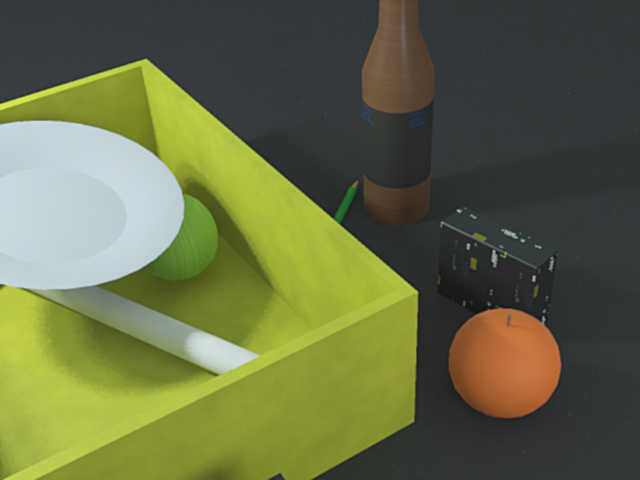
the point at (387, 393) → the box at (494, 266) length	0.14 meters
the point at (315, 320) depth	0.71 meters
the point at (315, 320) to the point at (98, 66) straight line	0.54 meters
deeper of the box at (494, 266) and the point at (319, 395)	the box at (494, 266)
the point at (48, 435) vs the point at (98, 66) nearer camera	the point at (48, 435)
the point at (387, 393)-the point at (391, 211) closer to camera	the point at (387, 393)
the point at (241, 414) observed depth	0.54 meters
